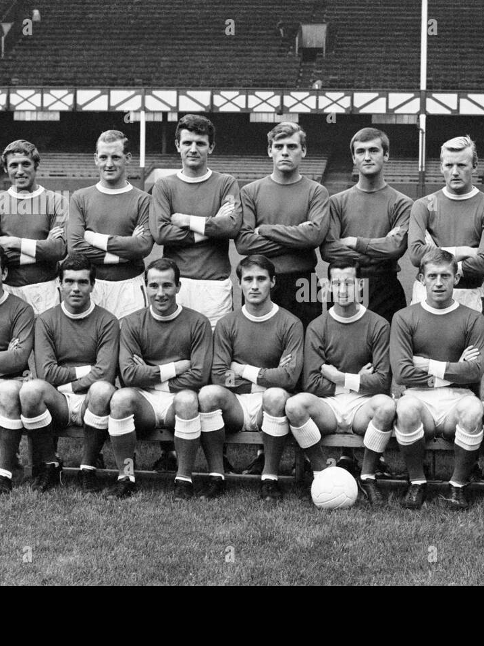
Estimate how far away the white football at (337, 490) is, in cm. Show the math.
Edge pixels: (310, 489), (358, 489)
True size ~ 27.3 cm
Size in the image = 358 - 310 = 48 px
Focal length ~ 910 px
Depth = focal length * true size / size in the image = 910 * 27.3 / 48 = 517.6 cm
